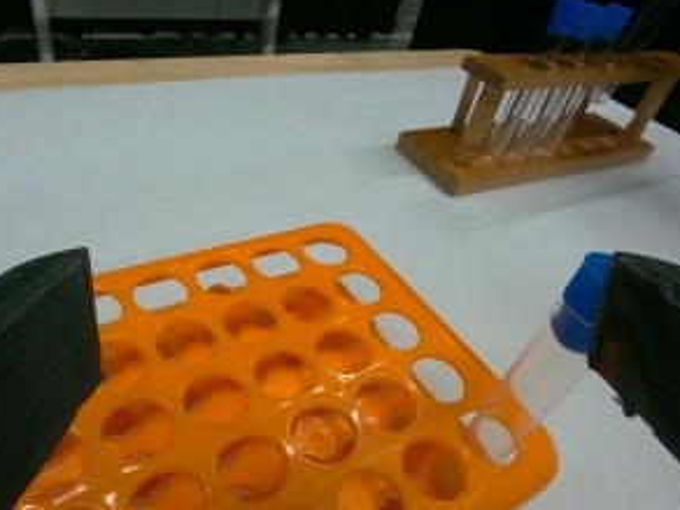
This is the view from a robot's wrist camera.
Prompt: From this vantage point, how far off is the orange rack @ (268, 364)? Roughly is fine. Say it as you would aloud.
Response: One hundred fifty-eight millimetres.

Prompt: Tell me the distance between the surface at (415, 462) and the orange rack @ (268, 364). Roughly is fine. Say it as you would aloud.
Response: Fifty-one millimetres.

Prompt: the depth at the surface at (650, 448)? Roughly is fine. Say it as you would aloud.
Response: Two hundred twenty-eight millimetres.

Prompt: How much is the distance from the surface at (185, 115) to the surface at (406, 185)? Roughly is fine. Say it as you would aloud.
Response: One hundred sixty-nine millimetres.

